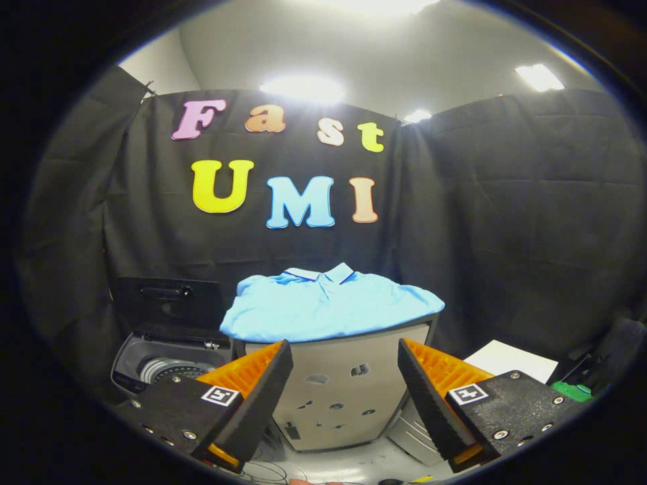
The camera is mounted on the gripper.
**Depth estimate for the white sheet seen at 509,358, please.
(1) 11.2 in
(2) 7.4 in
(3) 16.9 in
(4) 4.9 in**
3

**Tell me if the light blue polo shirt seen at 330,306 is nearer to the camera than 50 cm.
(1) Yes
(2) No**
1

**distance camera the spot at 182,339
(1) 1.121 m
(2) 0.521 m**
2

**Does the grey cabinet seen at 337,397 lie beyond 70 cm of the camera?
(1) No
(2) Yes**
1

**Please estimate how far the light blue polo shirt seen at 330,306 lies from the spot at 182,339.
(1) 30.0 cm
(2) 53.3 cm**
2

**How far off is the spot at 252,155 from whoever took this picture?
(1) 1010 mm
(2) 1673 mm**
1

